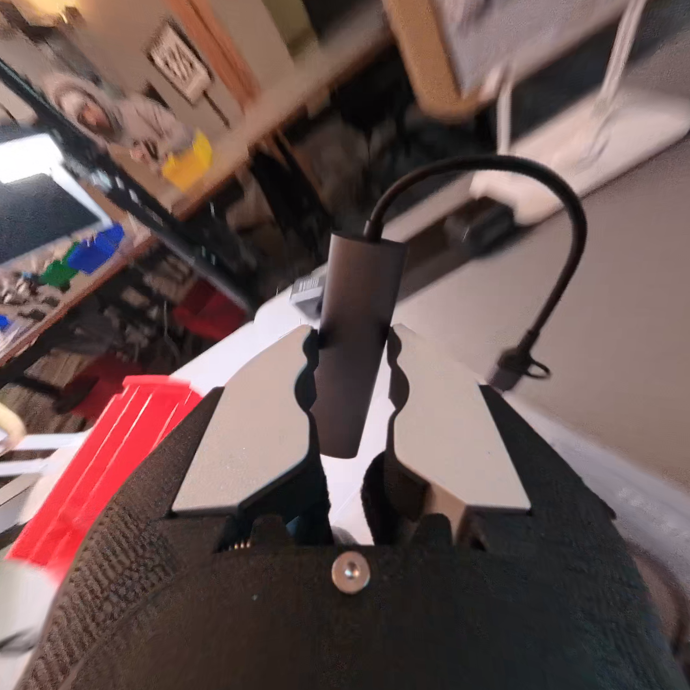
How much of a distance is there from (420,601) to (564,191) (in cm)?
13.9

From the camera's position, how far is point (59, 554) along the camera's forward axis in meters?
0.481

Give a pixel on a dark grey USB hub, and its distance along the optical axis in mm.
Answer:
[356,327], 127 mm

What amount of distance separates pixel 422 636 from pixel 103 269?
2065 millimetres

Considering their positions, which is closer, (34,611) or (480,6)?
(480,6)

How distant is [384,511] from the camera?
0.305 meters

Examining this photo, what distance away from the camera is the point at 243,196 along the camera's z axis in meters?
1.592

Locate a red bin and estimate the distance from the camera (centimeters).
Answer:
(110, 446), 54.3 centimeters

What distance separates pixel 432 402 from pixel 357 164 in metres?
2.803

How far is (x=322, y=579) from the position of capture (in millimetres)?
48

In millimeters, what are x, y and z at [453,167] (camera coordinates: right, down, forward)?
(38, -60, 110)

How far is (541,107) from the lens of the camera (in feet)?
5.715

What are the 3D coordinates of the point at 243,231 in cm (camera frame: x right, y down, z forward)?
(-85.6, -96.5, 277.4)

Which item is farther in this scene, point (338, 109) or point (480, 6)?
point (338, 109)

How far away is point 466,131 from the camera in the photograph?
196.1 centimetres

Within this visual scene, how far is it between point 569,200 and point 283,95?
187.4cm

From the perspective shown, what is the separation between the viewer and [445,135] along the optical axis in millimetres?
2048

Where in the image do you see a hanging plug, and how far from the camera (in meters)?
[511,364], 0.208 meters

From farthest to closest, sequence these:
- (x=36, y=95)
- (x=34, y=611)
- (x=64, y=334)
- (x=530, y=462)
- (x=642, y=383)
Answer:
(x=64, y=334)
(x=34, y=611)
(x=36, y=95)
(x=642, y=383)
(x=530, y=462)

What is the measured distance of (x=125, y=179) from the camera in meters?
0.487
